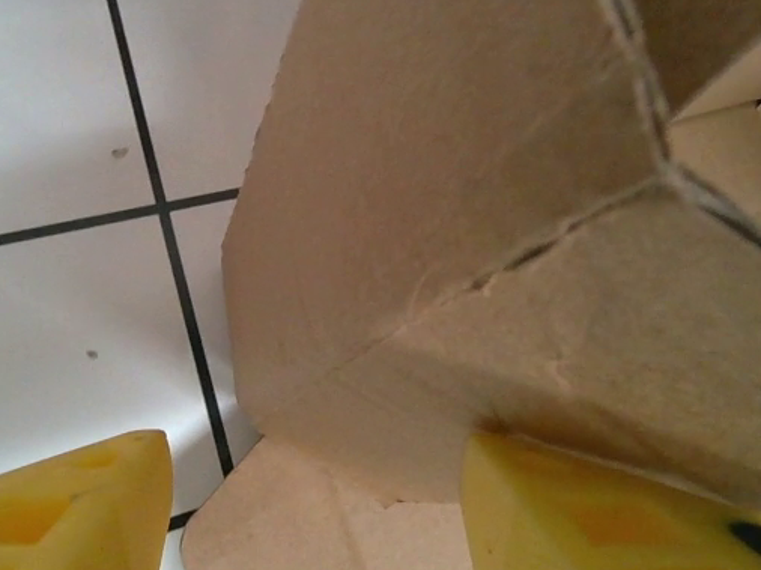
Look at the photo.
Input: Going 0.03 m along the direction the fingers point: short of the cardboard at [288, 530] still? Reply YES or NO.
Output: YES
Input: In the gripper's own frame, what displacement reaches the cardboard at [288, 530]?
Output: left by 0.008 m, down by 0.089 m and forward by 0.056 m
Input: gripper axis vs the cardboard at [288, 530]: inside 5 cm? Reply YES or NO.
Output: NO
